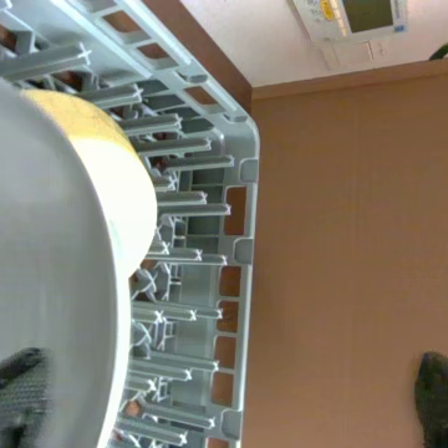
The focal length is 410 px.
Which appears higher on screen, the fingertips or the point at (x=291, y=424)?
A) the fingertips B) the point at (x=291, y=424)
A
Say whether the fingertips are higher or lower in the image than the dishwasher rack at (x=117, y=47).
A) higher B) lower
B
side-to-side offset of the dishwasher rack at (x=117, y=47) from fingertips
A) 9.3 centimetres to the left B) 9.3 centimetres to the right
A
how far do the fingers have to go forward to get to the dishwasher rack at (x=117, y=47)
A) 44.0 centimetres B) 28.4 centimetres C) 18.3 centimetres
B
